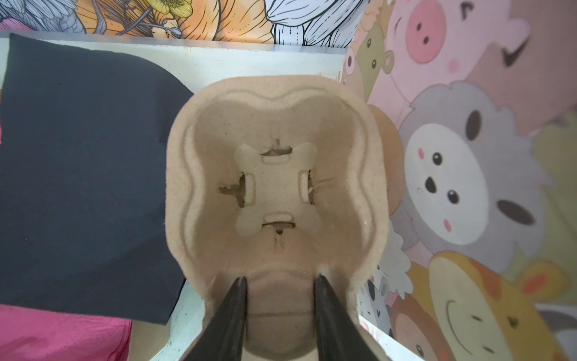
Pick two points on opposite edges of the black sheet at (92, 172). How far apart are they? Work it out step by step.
Real span ≈ 19.1 cm
Opposite edges: (86, 313), (98, 50)
Apparent span = √((98 - 86)² + (313 - 50)²) = 263 px
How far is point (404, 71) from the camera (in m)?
0.10
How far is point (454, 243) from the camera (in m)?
0.08
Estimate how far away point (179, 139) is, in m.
0.10
